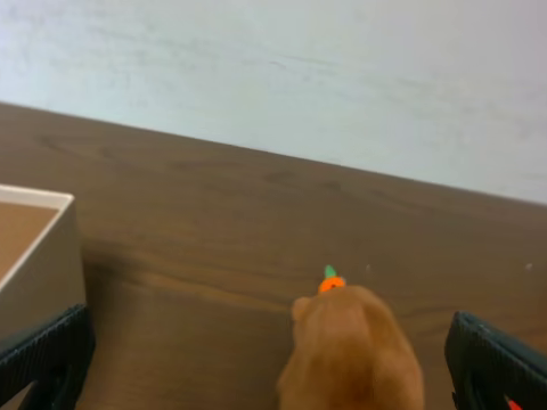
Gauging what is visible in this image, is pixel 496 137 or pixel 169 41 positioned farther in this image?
pixel 496 137

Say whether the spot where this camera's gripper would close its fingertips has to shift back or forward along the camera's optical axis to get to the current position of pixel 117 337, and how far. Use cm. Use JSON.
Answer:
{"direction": "forward", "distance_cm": 17.9}

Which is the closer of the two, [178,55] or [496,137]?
[178,55]

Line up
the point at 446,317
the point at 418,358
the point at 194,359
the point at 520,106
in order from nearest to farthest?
the point at 194,359 → the point at 418,358 → the point at 446,317 → the point at 520,106

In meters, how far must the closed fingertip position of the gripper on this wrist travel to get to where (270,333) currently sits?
0.222

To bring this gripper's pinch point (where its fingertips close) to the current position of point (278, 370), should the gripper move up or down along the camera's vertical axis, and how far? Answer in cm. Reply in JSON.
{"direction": "down", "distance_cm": 9.0}

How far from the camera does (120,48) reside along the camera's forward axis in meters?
0.536

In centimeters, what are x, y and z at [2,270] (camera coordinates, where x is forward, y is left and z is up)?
(28.2, 21.3, -5.1)

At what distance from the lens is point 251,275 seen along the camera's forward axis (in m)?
0.359

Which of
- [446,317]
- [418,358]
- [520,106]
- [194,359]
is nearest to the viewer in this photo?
[194,359]

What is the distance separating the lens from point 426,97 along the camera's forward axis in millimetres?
557

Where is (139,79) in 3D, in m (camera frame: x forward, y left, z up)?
(0.559, 0.206, 0.193)

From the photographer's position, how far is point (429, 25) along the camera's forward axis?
50.7 cm

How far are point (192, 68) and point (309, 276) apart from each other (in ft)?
1.183

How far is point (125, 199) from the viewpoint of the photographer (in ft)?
1.398

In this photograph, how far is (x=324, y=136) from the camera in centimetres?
59.5

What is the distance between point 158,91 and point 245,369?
0.448 meters

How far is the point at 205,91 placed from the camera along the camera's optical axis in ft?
1.852

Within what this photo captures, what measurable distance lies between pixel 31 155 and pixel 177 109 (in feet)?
0.707

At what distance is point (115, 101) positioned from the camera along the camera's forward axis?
1.900 feet

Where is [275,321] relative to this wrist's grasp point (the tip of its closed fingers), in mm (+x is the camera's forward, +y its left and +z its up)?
(221, -4, -65)

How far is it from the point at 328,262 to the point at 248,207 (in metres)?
0.123

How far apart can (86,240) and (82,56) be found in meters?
0.337

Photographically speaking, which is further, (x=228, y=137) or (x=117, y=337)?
(x=228, y=137)

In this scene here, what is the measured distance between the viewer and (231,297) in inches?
12.99

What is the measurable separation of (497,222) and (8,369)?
616mm

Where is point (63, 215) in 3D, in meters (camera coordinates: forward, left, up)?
(0.230, 0.134, -0.007)
